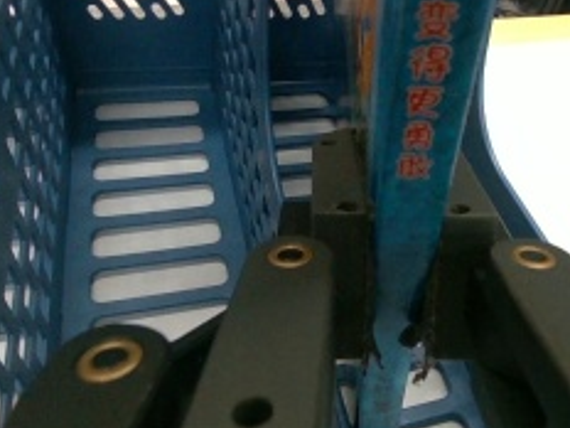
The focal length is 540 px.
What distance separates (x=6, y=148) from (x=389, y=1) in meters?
0.152

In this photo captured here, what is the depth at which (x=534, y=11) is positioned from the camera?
1.695 m

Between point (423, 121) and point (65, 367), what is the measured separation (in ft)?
0.167

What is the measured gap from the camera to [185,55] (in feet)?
1.062

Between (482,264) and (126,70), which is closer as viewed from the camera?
(482,264)

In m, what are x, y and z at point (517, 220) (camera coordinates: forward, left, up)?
(0.183, -0.083, -0.002)

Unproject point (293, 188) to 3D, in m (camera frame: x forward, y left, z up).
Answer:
(0.294, -0.006, 0.014)

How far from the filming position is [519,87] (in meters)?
0.379

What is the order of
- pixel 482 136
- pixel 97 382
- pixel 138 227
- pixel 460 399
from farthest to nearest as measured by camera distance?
pixel 138 227
pixel 460 399
pixel 482 136
pixel 97 382

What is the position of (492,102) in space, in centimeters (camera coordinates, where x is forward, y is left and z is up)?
(36.4, -14.9, 8.0)

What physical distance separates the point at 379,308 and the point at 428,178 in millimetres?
27

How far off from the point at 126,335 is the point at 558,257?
60 mm

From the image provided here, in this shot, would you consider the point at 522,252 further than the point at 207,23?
No

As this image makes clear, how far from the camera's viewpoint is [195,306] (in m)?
0.245

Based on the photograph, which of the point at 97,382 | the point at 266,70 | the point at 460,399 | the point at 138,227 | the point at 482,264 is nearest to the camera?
the point at 97,382

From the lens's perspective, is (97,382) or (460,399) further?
(460,399)

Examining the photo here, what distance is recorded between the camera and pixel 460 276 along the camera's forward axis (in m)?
0.085

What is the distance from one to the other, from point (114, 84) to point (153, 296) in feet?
0.492

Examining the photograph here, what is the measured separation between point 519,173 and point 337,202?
0.888 feet

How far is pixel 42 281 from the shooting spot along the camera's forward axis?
210 millimetres

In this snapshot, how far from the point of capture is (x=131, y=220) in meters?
0.272

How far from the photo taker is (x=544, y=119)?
1.169 feet

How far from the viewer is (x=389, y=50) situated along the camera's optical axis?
62 mm
